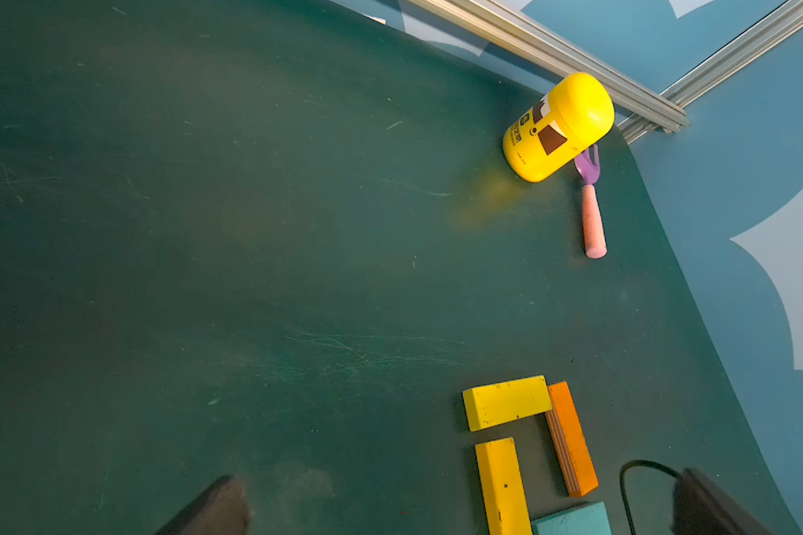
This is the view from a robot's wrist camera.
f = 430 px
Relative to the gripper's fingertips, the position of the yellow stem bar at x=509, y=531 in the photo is lower.
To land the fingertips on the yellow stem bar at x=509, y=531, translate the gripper 3.4 cm right, 22.1 cm down and 11.4 cm forward.
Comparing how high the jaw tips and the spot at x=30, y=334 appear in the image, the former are lower.
